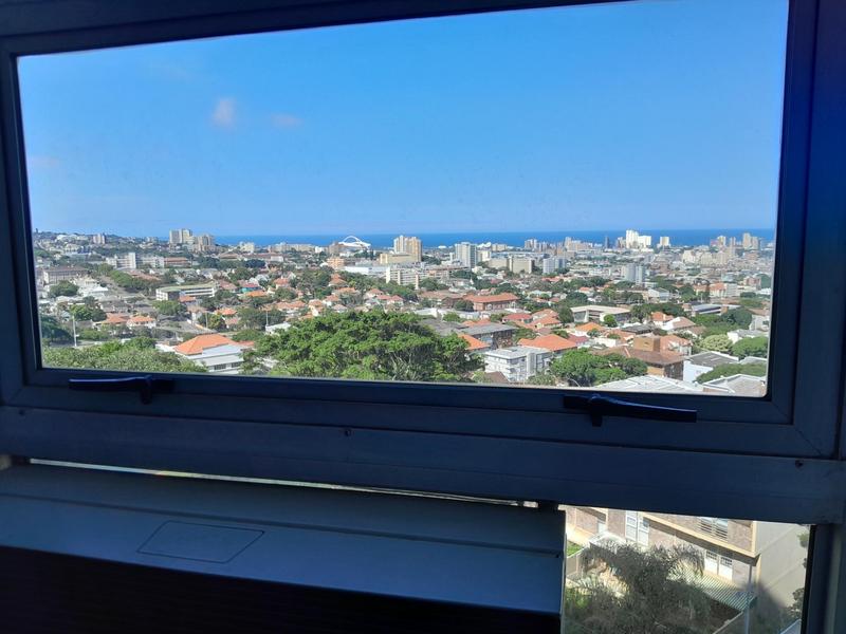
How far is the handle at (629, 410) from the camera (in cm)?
62.0
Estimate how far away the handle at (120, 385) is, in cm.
74.7
